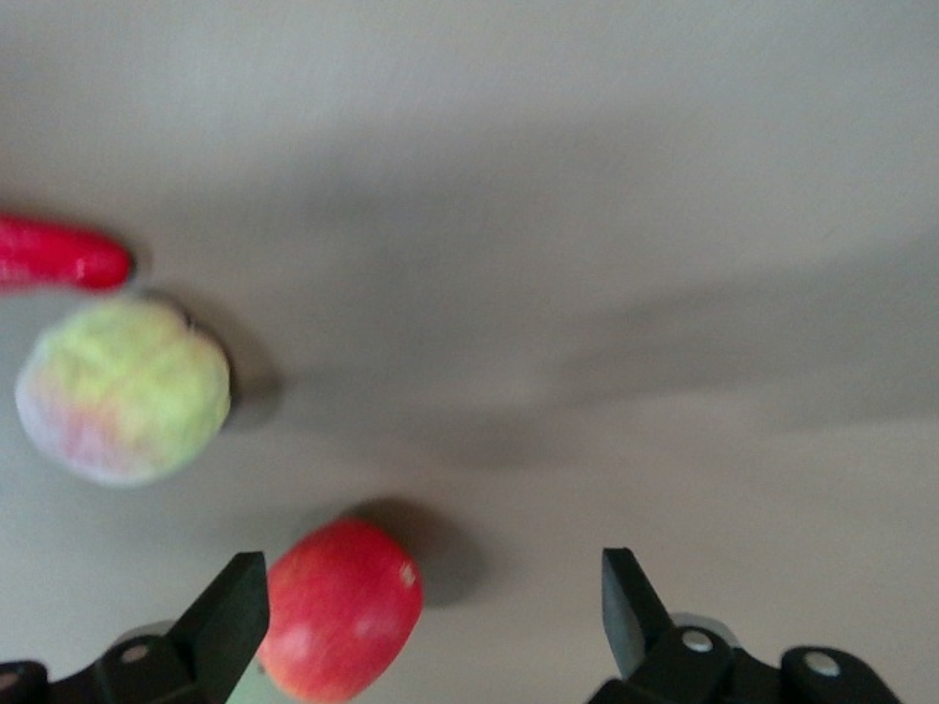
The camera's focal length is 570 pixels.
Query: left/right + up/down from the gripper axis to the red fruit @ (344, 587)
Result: left: 4.4 cm, then down: 5.0 cm
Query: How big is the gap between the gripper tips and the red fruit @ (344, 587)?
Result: approx. 10.0 cm
